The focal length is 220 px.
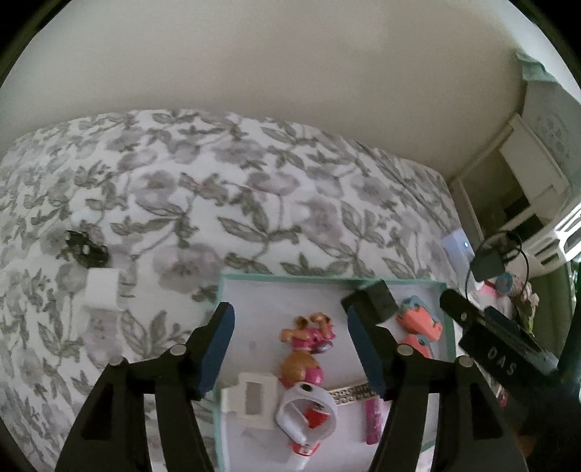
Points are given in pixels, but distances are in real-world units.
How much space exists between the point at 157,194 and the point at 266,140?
182 mm

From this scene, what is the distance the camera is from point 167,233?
0.733 ft

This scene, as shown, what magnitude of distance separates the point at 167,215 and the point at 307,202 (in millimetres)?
173

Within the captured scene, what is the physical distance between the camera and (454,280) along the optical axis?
30.3 centimetres

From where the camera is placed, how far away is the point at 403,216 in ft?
1.063

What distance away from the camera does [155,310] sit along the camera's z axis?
18.9cm

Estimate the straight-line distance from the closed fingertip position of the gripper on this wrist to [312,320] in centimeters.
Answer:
8.0

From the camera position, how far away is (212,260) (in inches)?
8.86

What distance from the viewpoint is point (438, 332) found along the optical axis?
228 mm

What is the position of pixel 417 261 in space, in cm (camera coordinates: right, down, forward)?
(19.2, 1.8, 29.5)

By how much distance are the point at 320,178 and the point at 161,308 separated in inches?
10.46

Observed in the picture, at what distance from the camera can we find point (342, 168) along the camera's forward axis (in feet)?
1.089

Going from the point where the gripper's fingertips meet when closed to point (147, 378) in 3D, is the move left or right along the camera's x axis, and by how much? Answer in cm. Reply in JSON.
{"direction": "left", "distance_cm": 5.0}

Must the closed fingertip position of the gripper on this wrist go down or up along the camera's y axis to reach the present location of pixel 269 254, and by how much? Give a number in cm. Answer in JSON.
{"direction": "up", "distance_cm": 3.0}

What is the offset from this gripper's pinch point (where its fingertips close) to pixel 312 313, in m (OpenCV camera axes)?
(0.023, 0.031, 0.094)

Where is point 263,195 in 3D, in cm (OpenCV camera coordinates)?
(-3.2, -6.5, 26.3)

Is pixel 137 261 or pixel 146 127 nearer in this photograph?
pixel 137 261

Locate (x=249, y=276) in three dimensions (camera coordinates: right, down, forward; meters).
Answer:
(-0.036, 0.024, 0.198)

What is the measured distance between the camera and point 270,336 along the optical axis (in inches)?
8.10

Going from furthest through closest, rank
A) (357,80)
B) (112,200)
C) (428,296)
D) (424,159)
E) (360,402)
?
(424,159) → (357,80) → (428,296) → (112,200) → (360,402)

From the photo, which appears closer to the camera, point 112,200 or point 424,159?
point 112,200

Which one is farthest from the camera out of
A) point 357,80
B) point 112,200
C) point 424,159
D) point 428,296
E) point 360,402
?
point 424,159

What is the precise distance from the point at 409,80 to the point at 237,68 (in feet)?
1.028

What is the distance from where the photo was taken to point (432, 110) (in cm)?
32.6

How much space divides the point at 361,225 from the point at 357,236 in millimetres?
20

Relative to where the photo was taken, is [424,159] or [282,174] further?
[424,159]

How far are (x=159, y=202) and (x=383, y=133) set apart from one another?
1.428ft
